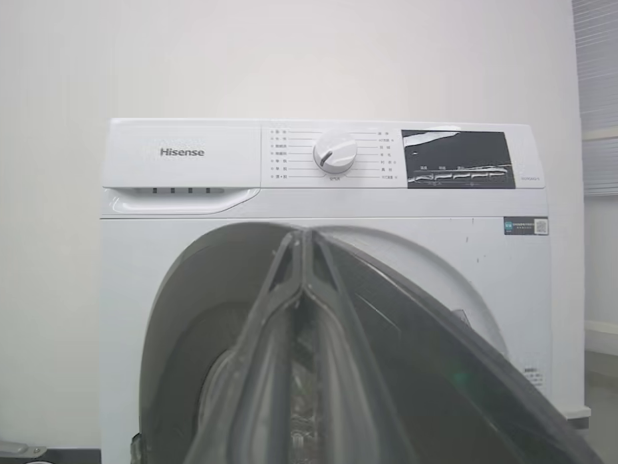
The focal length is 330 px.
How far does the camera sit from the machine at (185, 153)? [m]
0.411 m
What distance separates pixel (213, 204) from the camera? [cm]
41.4 cm
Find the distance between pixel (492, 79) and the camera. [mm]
1082 mm
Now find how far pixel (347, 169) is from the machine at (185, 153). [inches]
8.3 in
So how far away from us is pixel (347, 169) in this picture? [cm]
43.5 cm
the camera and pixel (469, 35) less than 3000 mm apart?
Yes
